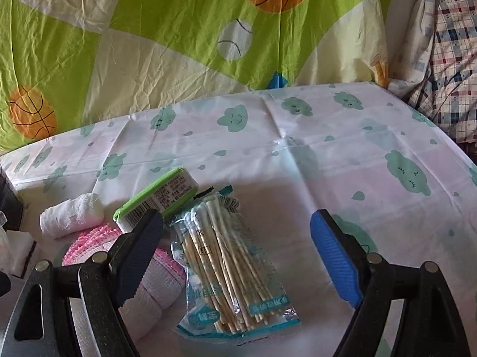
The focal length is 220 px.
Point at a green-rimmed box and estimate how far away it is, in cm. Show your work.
Position in the image: (157, 198)
Endpoints: (145, 187), (169, 220)
Size in pixels = √((169 − 145)² + (220 − 187)²) = 41 px
True size ≈ 3.0 cm
Distance from the camera = focal length × true size ÷ size in pixels = 220 × 3.0 ÷ 41 = 16.1 cm
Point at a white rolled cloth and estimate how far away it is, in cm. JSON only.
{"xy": [70, 216], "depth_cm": 16.7}
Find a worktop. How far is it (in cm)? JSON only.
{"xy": [306, 149], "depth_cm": 24.1}
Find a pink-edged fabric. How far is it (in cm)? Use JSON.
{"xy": [157, 279], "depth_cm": 12.6}
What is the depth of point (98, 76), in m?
0.333
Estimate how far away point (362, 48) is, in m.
0.313
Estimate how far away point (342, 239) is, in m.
0.082
